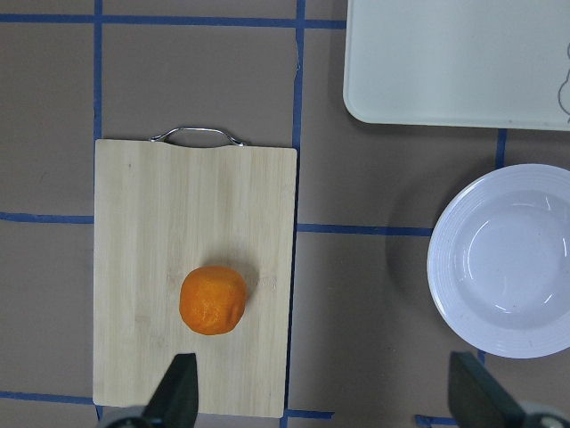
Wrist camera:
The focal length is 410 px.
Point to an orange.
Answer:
(214, 300)
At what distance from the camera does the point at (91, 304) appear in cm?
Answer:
The point at (91, 304) lies at roughly 52.0 centimeters from the camera.
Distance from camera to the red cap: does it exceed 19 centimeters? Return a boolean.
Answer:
I don't see the red cap anywhere in the frame.
